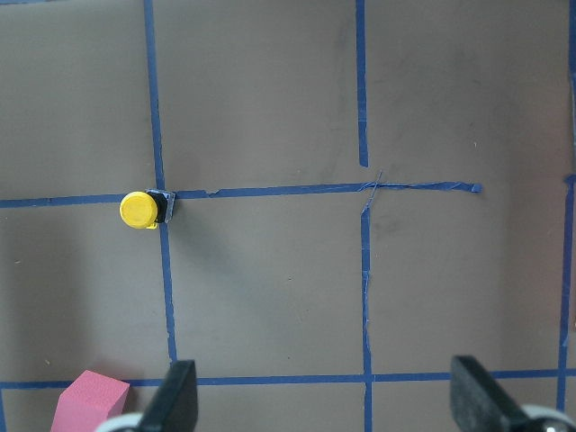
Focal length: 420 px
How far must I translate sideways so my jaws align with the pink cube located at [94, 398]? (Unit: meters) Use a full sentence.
The arm's lateral step to align the jaws with the pink cube located at [94, 398] is 0.243 m left.
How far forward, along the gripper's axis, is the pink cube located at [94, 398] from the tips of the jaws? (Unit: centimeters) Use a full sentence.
Counting only the direction the gripper points, the pink cube located at [94, 398] is ahead of the jaw tips by 30.6 cm.
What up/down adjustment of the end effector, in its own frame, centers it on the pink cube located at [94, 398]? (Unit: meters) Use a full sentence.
In the end effector's frame, the vertical correction needed to align with the pink cube located at [94, 398] is 0.187 m down.
